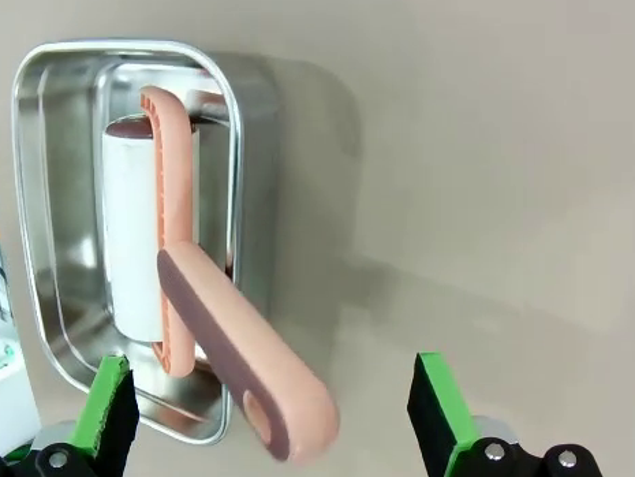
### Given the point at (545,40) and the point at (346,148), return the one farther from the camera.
The point at (346,148)

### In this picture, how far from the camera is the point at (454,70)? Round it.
Approximately 18 centimetres

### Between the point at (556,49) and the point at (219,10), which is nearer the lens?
The point at (556,49)

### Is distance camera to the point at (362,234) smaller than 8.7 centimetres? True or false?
False

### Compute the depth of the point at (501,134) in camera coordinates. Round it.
Approximately 18 centimetres

